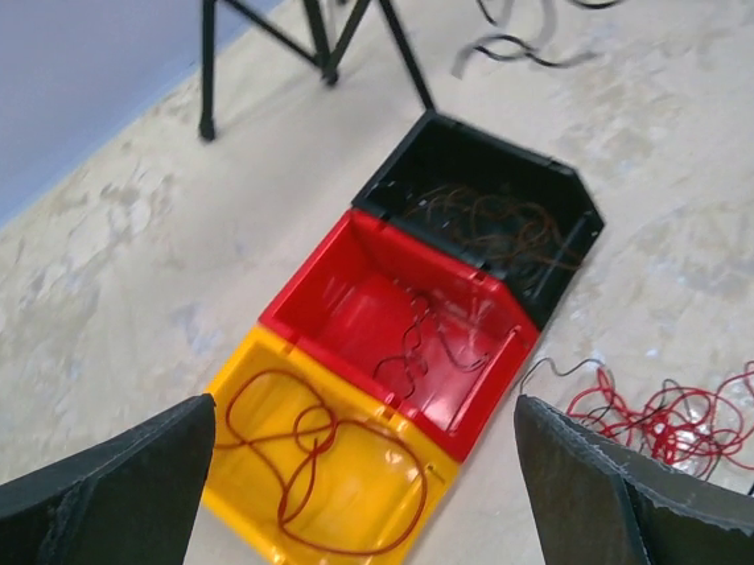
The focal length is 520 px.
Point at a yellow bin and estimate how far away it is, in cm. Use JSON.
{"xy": [325, 478], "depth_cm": 40.6}
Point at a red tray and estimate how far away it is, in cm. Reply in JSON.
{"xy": [375, 296], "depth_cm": 46.6}
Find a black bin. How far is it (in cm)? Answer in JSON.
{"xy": [507, 210], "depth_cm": 47.8}
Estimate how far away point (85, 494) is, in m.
0.083
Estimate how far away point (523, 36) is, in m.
0.584
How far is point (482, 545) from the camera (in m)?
0.379
